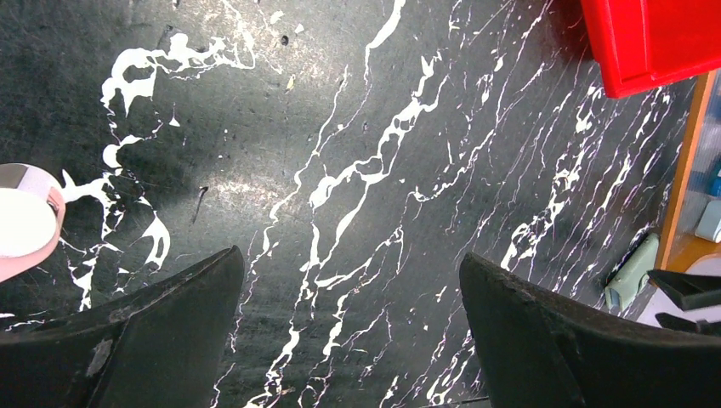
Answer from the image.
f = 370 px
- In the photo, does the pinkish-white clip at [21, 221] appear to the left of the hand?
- yes
